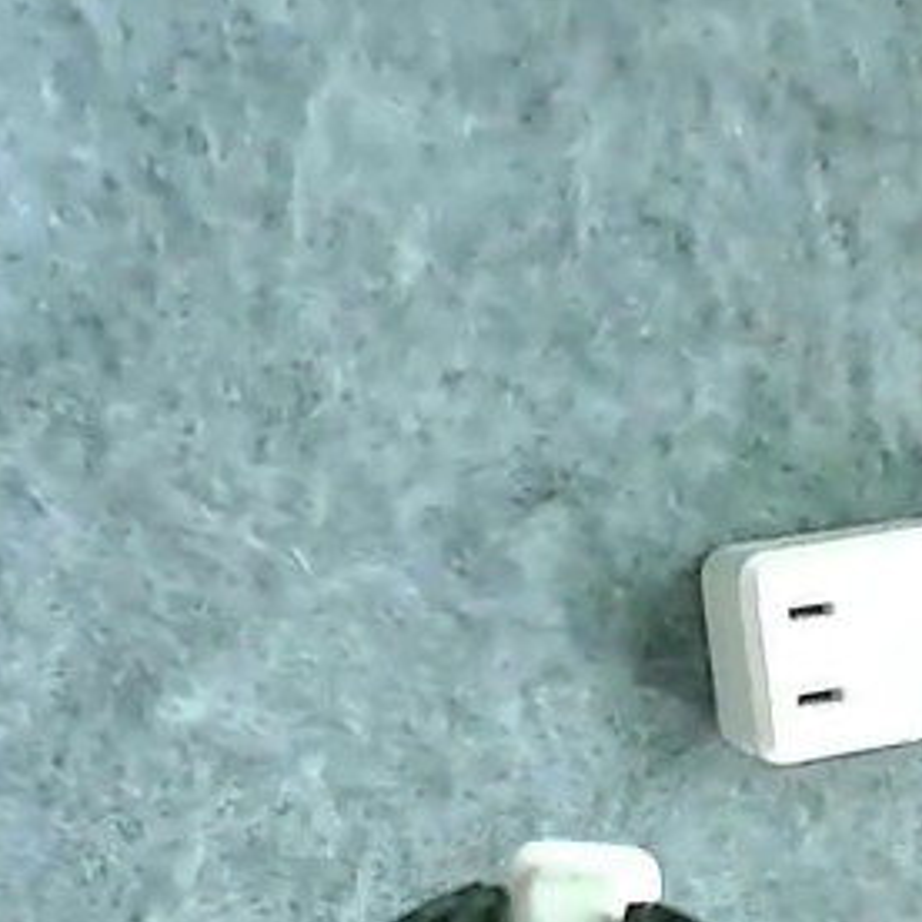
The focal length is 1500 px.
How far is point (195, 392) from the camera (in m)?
0.19
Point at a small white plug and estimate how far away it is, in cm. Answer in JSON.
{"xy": [903, 629], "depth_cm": 20.5}
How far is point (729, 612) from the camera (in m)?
0.20
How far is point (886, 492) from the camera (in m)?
0.22
